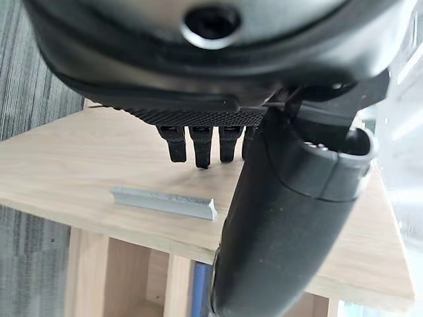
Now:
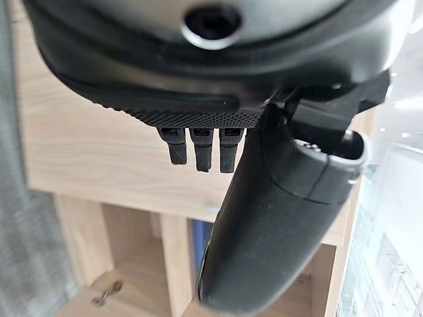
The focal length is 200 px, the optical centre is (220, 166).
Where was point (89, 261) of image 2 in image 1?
[82, 315]
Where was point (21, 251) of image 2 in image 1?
[25, 292]
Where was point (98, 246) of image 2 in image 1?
[94, 300]
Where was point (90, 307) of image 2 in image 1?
out of view
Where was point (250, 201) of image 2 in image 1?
on the gripper
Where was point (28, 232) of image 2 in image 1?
[37, 273]
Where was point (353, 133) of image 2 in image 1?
on the gripper
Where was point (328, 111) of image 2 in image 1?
on the gripper
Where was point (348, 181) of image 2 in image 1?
on the gripper
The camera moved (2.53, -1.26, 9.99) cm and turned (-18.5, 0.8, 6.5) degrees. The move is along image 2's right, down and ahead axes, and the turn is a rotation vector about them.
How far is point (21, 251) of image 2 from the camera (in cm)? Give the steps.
Same point in image 1: (25, 292)
Lens distortion: small
Corrected for the turn = (25, 292) rotated by (18.5, -0.8, -6.5) degrees = (58, 233)
Shift in x = 58 − 21 = 37 px
Pixels from centre = 58 − 220 = -162 px
Depth = (focal length × move right − pixels from centre × move ahead) / shift = (200 × 2.53 − (-162) × 9.99) / 37 = (506 − (-1618.38)) / 37 = 2124.38 / 37 = 57.4 cm
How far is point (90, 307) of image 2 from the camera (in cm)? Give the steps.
Same point in image 1: out of view, so can't triangulate
Depth by eye ≈ 61.5 cm
